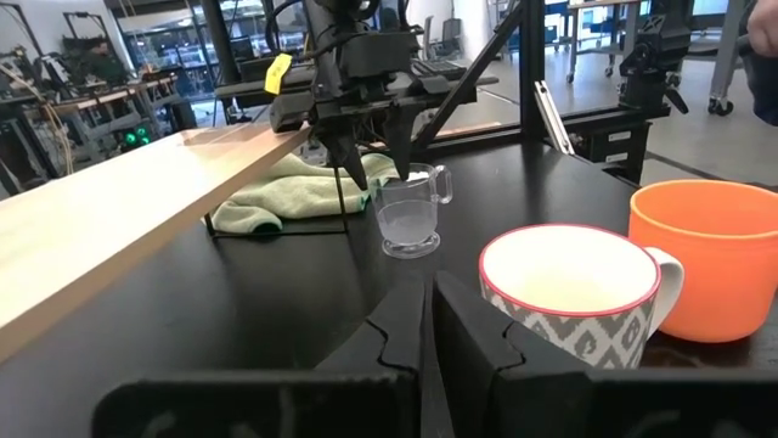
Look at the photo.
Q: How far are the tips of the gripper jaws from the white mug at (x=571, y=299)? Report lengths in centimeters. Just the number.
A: 9.5
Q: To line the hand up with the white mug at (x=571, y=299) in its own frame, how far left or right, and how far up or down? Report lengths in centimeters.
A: 6.9 to the right; 3.5 down
